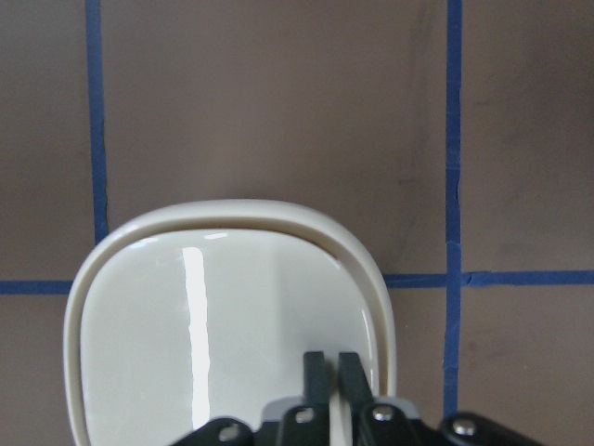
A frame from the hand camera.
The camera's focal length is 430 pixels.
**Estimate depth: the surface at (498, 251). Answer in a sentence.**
The distance between the lens and the surface at (498, 251) is 29.5 cm.

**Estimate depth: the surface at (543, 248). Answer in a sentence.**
The distance between the lens and the surface at (543, 248) is 29.5 cm.

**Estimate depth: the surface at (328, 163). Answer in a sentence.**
The distance between the lens and the surface at (328, 163) is 29.1 cm.

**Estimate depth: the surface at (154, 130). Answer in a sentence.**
The distance between the lens and the surface at (154, 130) is 28.9 cm.

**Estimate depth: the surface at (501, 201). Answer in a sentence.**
The distance between the lens and the surface at (501, 201) is 29.3 cm.

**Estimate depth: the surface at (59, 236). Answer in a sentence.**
The distance between the lens and the surface at (59, 236) is 29.5 cm.

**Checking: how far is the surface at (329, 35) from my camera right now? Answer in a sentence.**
The depth of the surface at (329, 35) is 28.4 cm.

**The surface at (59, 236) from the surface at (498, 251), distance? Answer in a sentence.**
Going straight from the surface at (59, 236) to the surface at (498, 251) covers 30.3 cm.

